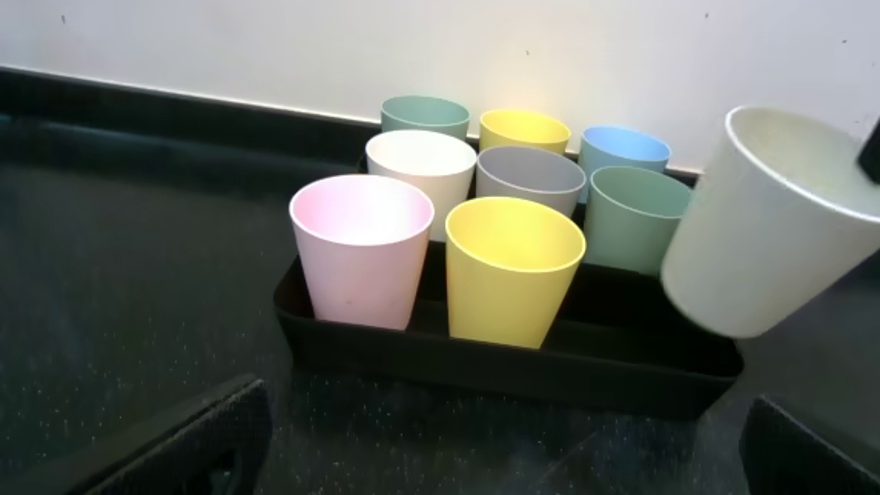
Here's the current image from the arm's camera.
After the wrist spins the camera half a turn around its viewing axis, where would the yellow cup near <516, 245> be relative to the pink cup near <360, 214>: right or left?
left

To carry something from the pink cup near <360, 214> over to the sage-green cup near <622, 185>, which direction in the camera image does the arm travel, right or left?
right

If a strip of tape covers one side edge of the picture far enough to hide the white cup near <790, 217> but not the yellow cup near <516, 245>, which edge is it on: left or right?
right

